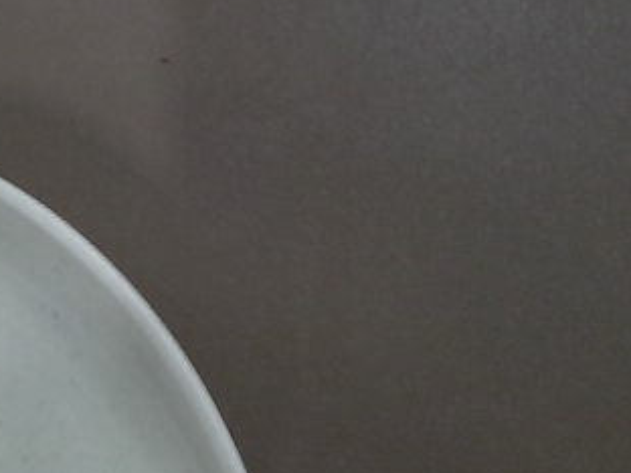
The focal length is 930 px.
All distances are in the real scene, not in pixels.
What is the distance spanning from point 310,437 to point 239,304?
0.097 ft

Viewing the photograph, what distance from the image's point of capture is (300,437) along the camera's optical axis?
7.45 inches

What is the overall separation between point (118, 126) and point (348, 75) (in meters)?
0.050

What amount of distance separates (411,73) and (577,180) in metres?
0.038

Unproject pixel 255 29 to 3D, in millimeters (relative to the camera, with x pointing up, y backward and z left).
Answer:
(44, -196, 13)

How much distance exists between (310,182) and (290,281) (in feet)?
0.068

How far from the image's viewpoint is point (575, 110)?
18.9cm

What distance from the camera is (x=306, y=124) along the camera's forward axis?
0.635 ft

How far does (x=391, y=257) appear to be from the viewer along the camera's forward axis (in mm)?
190

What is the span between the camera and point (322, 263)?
191 mm

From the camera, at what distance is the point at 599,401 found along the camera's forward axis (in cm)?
18.5

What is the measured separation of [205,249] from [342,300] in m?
0.030

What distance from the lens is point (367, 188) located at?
19.2cm

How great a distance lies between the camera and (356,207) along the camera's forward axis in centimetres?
19.1

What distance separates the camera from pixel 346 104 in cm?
19.3

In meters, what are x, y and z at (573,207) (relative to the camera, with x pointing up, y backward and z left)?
(0.006, -0.188, -0.049)

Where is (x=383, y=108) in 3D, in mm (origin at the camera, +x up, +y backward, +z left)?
(26, -192, -14)
